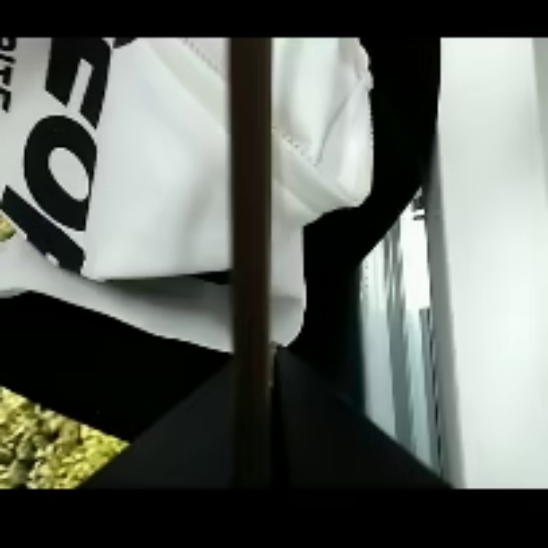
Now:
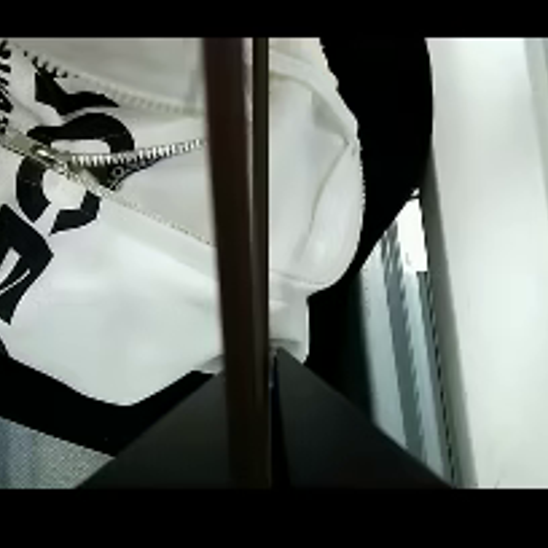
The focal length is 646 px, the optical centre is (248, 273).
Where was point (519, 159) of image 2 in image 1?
[524, 158]
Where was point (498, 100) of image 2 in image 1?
[506, 99]
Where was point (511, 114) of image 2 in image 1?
[518, 113]
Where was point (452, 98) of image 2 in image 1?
[461, 93]
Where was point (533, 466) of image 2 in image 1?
[521, 460]
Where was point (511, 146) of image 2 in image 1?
[517, 145]
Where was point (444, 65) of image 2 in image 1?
[455, 61]
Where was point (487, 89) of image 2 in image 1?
[496, 88]
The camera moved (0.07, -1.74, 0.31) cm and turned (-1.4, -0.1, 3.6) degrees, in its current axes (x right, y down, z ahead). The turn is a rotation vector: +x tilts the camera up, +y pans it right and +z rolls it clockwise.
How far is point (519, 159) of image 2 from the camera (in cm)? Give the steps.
In image 1: (524, 158)
Lens distortion: small
Corrected for the turn = (524, 158) rotated by (1.4, 0.1, -3.6) degrees = (518, 124)
Parallax in y = 124 - 159 = -35 px
Pixels from centre = 124 - 273 = -149 px
Depth = (focal length * move down - pixels from centre * move ahead) / parallax = (646 * (-1.74) - (-149) * 0.31) / (-35) = (-1124.04 - (-46.19)) / (-35) = -1077.85 / (-35) = 30.8 cm
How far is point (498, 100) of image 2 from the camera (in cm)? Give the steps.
In image 1: (506, 99)
Lens distortion: small
Corrected for the turn = (506, 99) rotated by (1.4, 0.1, -3.6) degrees = (497, 66)
Parallax in y = 66 - 100 = -34 px
Pixels from centre = 66 - 273 = -207 px
Depth = (focal length * move down - pixels from centre * move ahead) / parallax = (646 * (-1.74) - (-207) * 0.31) / (-34) = (-1124.04 - (-64.17)) / (-34) = -1059.87 / (-34) = 31.2 cm
